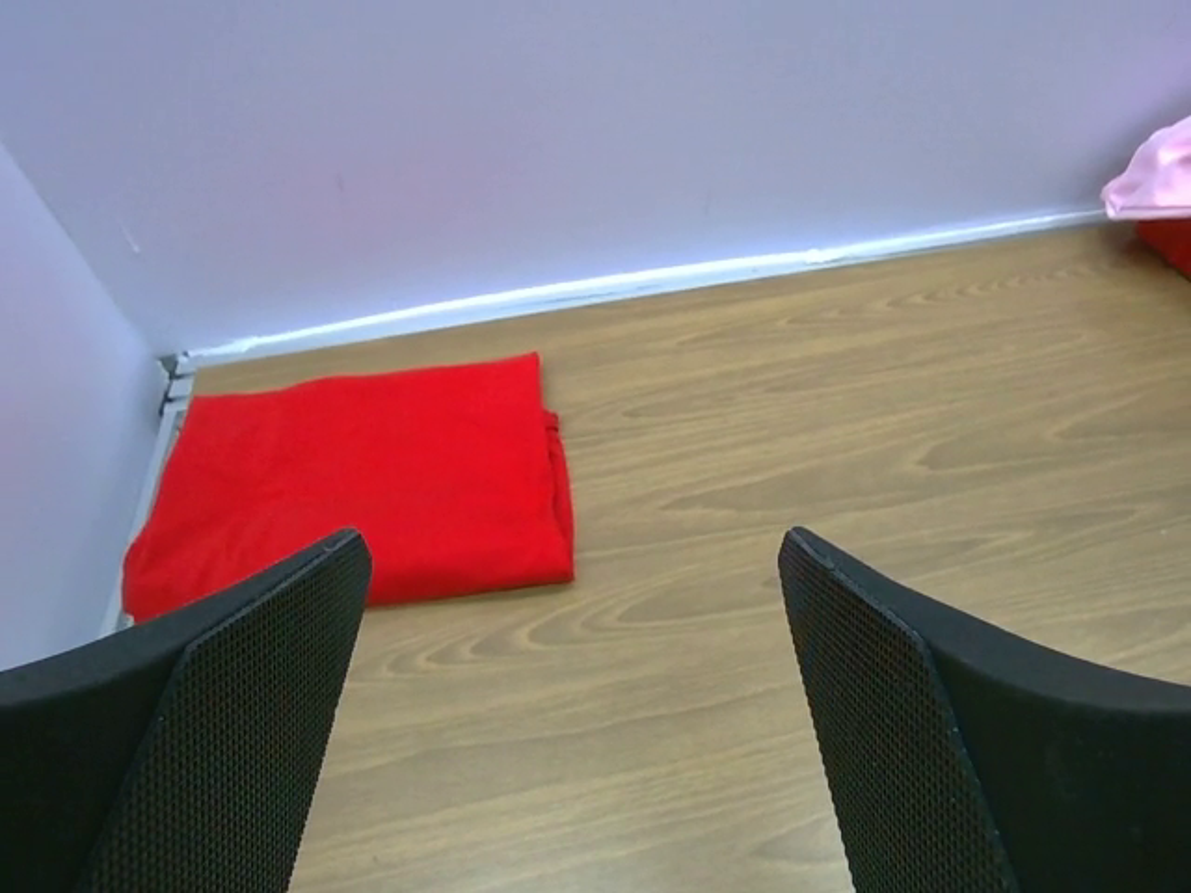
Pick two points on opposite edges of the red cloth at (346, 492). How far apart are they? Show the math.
Physical size ≈ 28.0 cm
Endpoints: (151, 515), (565, 467)
Size in pixels = √((565 − 151)² + (515 − 467)²) = 417 px
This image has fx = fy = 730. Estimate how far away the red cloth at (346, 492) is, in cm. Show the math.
Distance = focal length × physical size / size in pixels = 730 × 28.0 / 417 = 49.0 cm
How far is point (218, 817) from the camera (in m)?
0.093
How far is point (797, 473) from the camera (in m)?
0.522
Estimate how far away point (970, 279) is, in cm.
65.2
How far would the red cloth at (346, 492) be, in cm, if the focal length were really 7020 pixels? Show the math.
Distance = focal length × physical size / size in pixels = 7020 × 28.0 / 417 = 471.4 cm
